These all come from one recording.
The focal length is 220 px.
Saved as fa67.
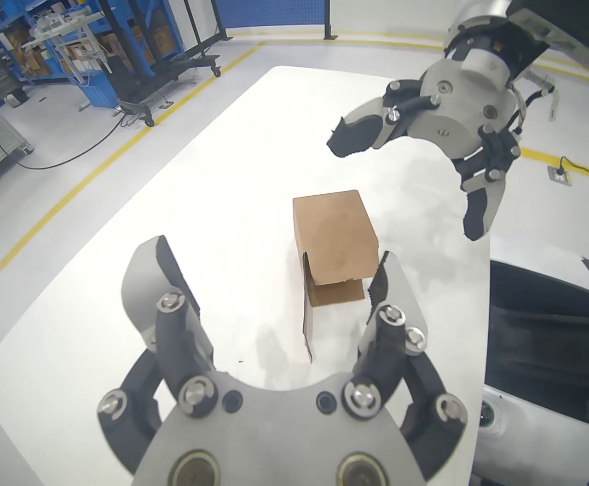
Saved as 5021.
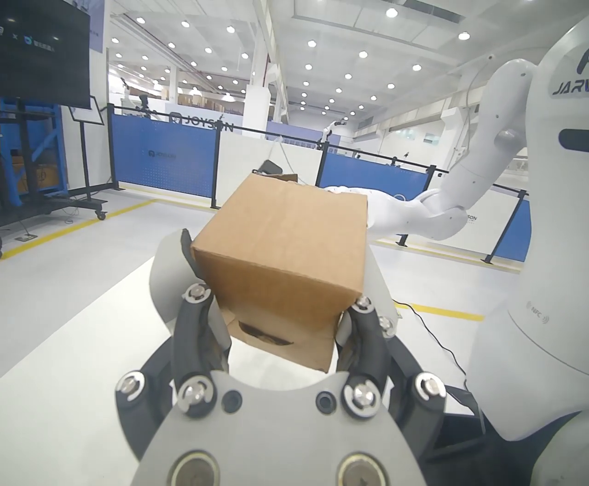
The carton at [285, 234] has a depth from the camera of 101 mm.
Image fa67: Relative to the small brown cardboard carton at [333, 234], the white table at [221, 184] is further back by 179 mm.
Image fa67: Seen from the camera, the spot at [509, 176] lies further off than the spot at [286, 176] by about 689 mm.
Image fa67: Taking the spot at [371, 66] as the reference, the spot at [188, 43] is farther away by 629 mm.
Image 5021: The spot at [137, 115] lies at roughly 2971 mm from the camera.
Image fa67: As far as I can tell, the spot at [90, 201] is 1428 mm from the camera.
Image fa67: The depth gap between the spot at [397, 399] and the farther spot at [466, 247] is 83 mm.
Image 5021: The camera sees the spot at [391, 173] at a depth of 2954 mm.
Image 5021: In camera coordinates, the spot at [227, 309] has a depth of 117 mm.
